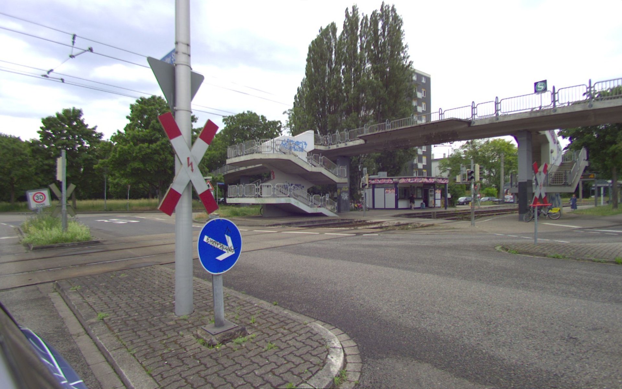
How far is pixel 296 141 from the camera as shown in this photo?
73.2 feet

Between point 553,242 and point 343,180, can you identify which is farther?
point 343,180

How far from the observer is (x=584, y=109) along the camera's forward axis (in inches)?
638

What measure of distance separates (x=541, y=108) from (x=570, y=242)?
11752mm

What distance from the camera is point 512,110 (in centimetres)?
1783

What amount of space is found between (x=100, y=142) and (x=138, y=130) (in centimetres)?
432

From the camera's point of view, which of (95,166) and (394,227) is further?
(95,166)

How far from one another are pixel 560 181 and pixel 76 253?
26212 millimetres

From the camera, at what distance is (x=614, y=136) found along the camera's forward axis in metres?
25.4

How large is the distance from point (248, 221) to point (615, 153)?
29785 millimetres

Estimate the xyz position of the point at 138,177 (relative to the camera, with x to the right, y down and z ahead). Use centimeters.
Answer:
(-2056, -186, 3972)

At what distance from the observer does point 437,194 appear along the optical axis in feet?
120

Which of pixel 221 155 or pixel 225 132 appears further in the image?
pixel 221 155

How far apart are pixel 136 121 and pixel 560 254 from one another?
40.2m

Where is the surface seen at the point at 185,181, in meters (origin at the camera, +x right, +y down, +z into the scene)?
(-14.74, -1.39, 39.46)

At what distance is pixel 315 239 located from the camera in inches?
403

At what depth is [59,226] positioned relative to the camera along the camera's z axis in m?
11.5

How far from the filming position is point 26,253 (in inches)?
305

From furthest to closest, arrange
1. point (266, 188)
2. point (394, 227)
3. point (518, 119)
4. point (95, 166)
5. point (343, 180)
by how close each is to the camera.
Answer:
1. point (95, 166)
2. point (343, 180)
3. point (266, 188)
4. point (518, 119)
5. point (394, 227)

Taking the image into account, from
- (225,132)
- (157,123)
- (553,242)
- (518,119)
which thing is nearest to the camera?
(553,242)

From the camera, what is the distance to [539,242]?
830cm

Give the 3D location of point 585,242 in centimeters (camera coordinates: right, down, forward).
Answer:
(709, 121, 820)

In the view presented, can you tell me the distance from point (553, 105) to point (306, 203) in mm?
14854
